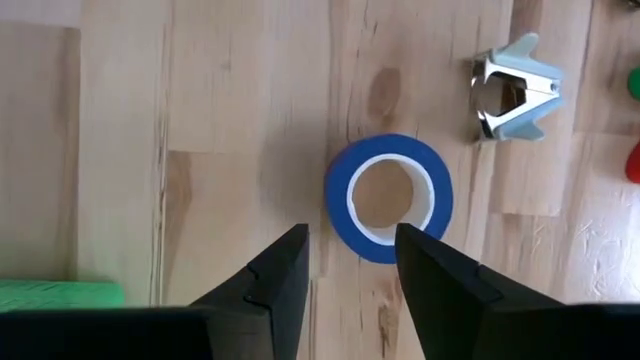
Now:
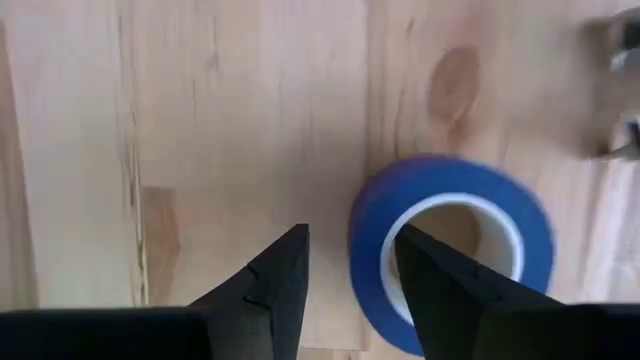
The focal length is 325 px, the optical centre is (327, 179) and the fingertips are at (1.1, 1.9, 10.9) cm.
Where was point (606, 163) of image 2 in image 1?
[479, 147]
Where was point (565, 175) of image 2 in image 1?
[455, 154]
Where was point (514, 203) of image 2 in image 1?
[427, 161]
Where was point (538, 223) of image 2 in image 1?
[444, 174]
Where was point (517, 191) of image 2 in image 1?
[429, 152]
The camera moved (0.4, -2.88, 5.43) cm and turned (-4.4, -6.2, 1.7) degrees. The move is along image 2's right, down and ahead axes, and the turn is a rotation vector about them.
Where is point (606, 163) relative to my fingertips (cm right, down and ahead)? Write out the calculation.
Match in image 1: (479, 147)
Lens distortion: small
With the camera's turn undone = (479, 147) rotated by (4.4, 6.2, -1.7) degrees = (525, 113)
Shift in x = 525 − 606 = -81 px
Pixels from centre = 525 − 327 = 198 px
Depth = (focal length × move right − pixels from centre × move ahead) / shift = (325 × 0.4 − 198 × 5.43) / (-81) = (130 − 1075.14) / (-81) = -945.14 / (-81) = 11.7 cm
Right of the camera ≈ 10.2 cm
Down from the camera ≈ -0.6 cm
Offset = (right, down, depth) − fingertips = (10.2, -0.6, 11.7) − (1.1, 1.9, 10.9) = (9.1, -2.5, 0.8) cm
Between the fingers? no
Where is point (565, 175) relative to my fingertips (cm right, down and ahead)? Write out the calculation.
Match in image 1: (455, 154)
Lens distortion: small
With the camera's turn undone = (455, 154) rotated by (4.4, 6.2, -1.7) degrees = (498, 122)
Shift in x = 498 − 565 = -67 px
Pixels from centre = 498 − 327 = 171 px
Depth = (focal length × move right − pixels from centre × move ahead) / shift = (325 × 0.4 − 171 × 5.43) / (-67) = (130 − 928.53) / (-67) = -798.53 / (-67) = 11.9 cm
Right of the camera = (x − centre x) × depth / focal length = (565 − 327) × 11.9 / 325 = 8.7 cm
Down from the camera = (y − centre y) × depth / focal length = (175 − 179) × 11.9 / 325 = -0.1 cm
Offset = (right, down, depth) − fingertips = (8.7, -0.1, 11.9) − (1.1, 1.9, 10.9) = (7.6, -2.0, 1.0) cm
Between the fingers? no
